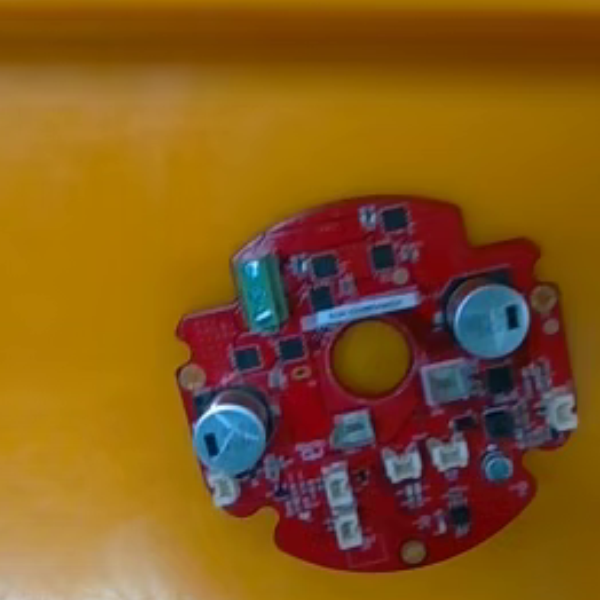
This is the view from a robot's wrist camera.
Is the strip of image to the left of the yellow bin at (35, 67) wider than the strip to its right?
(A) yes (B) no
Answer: B
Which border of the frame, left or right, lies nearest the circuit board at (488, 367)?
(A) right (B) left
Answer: A
